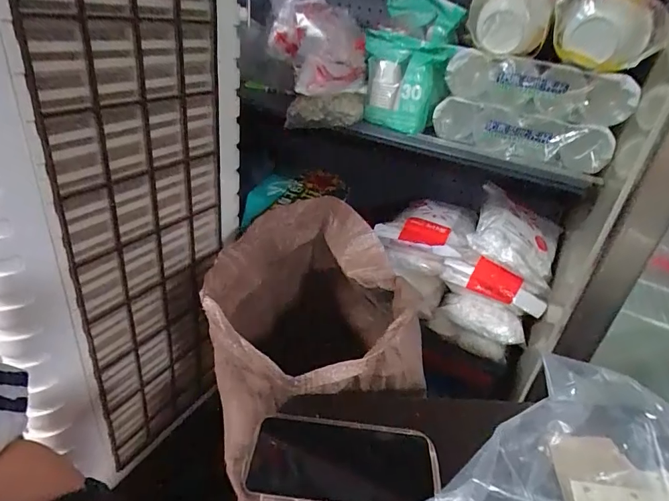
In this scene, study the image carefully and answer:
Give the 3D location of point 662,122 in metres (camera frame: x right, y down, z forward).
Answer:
(0.356, -0.139, 0.456)

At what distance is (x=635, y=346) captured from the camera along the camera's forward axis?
1.01 m

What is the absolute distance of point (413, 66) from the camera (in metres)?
0.71

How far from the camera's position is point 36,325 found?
50.1 centimetres

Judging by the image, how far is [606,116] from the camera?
0.64 metres

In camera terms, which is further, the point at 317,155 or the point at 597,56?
the point at 317,155

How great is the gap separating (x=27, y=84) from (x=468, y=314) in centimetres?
77.0

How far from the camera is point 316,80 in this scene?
77.9 cm

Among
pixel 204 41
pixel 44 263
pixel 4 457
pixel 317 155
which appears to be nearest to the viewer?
pixel 4 457

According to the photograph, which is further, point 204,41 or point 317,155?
point 317,155

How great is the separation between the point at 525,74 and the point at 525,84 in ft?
0.05

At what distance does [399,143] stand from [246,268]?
34.1cm

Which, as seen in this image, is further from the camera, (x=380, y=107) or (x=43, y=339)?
(x=380, y=107)

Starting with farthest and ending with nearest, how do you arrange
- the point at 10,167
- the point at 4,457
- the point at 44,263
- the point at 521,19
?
the point at 521,19, the point at 44,263, the point at 10,167, the point at 4,457

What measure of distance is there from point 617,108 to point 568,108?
0.07 metres

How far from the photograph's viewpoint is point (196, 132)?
644mm

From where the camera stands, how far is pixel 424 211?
92.5 centimetres

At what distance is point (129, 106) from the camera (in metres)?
0.52

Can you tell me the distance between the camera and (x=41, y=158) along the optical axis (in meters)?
0.45

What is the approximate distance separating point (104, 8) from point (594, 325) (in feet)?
2.29

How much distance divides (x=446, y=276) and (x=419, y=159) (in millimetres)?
284

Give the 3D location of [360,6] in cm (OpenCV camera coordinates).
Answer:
(5.5, -51.9, 89.4)

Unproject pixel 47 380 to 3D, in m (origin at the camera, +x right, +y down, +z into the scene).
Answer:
(-0.376, 0.170, 0.552)
